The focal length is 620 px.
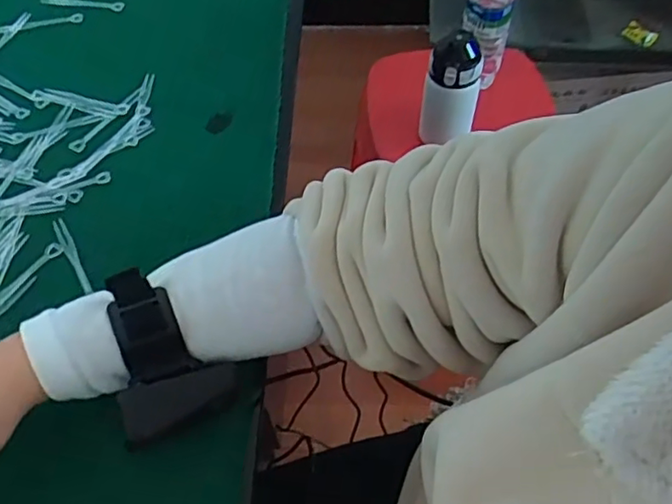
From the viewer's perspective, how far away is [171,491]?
48.6cm

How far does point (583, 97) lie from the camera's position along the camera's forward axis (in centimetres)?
136.6

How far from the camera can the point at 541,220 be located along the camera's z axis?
0.293 metres

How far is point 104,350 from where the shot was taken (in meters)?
0.353

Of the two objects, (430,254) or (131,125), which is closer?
(430,254)

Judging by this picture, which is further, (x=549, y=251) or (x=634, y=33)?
(x=634, y=33)

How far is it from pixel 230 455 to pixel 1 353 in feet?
0.694

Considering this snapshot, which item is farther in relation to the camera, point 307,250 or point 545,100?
point 545,100

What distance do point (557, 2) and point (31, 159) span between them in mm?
953

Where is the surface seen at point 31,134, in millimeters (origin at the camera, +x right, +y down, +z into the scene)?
(-258, -99, 528)

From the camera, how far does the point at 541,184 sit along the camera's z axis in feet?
0.980

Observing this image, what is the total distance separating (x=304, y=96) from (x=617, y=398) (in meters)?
1.463

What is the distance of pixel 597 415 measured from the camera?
0.167 m

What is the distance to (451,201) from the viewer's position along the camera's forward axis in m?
0.327

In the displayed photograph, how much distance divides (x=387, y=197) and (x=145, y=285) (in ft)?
0.506

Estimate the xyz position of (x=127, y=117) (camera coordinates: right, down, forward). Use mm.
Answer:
(-178, -114, 530)

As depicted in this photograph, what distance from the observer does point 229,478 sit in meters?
0.497

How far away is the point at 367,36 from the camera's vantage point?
1.689 meters

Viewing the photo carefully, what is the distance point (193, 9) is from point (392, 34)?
110.1 cm

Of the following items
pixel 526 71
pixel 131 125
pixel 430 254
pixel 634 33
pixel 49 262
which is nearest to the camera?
pixel 430 254

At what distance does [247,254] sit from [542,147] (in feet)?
0.610

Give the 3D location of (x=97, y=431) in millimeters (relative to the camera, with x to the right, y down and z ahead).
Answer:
(-182, 137, 476)

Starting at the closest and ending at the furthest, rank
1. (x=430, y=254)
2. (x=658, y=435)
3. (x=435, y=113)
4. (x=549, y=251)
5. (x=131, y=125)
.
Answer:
1. (x=658, y=435)
2. (x=549, y=251)
3. (x=430, y=254)
4. (x=131, y=125)
5. (x=435, y=113)
